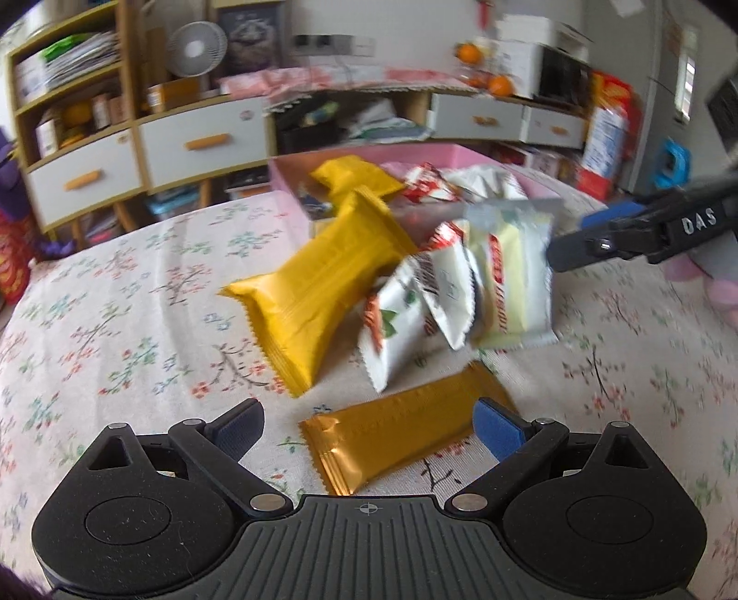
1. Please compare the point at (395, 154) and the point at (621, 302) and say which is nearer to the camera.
the point at (621, 302)
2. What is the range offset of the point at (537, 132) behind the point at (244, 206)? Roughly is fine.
0.86 m
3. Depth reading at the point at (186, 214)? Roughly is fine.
0.34 m
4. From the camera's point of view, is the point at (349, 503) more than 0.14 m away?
no
